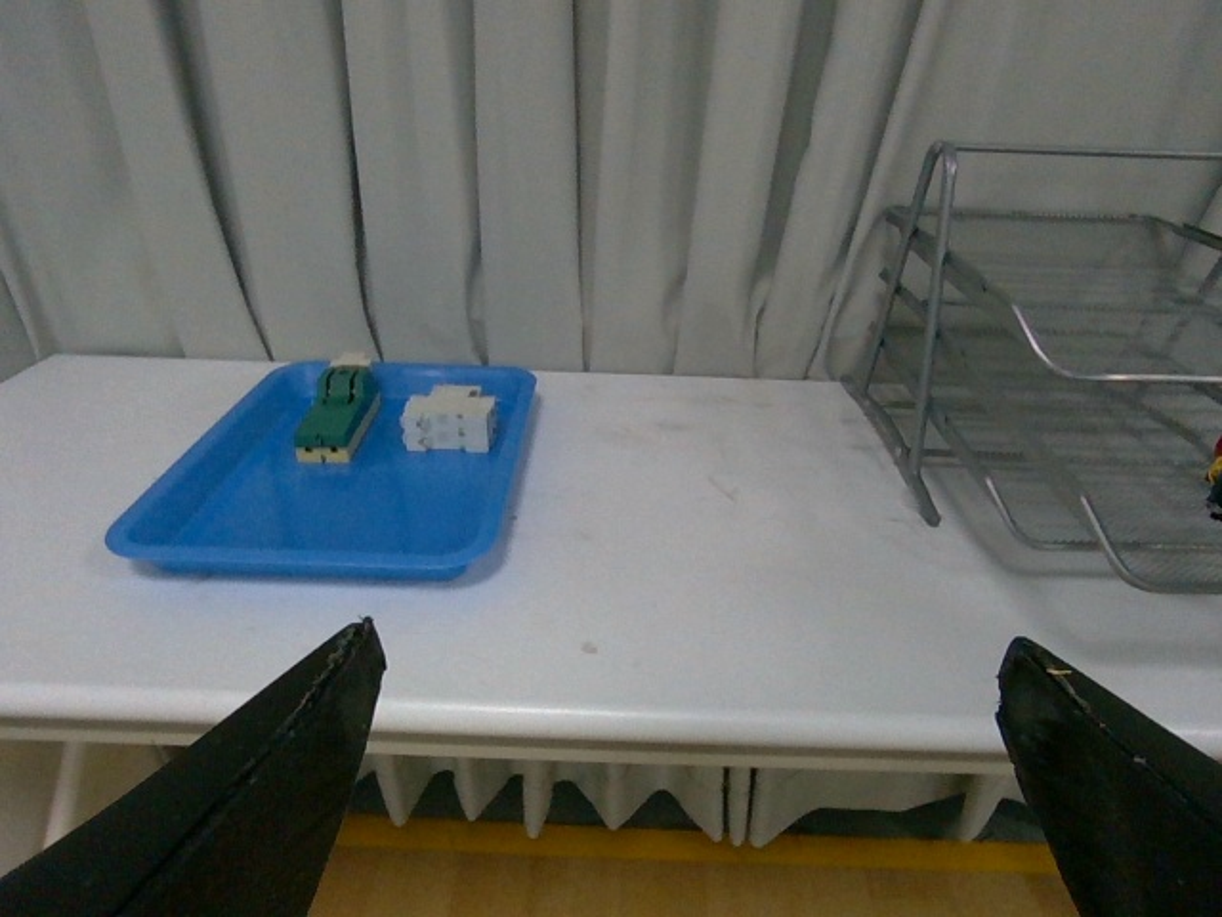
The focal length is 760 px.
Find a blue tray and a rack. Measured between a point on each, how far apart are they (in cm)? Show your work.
Blue tray: at (239, 507), depth ~ 59.5 cm
Rack: at (1054, 362), depth ~ 47.1 cm
Gap in the image plane ~ 57.5 cm
Depth gap = 59.5 - 47.1 = 12.4 cm
Total distance = sqrt(gap in the image plane**2 + depth gap**2) = sqrt(57.5**2 + 12.4**2) = 58.8 cm
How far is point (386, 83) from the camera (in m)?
0.663
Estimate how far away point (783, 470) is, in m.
0.665
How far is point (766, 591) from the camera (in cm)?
52.5
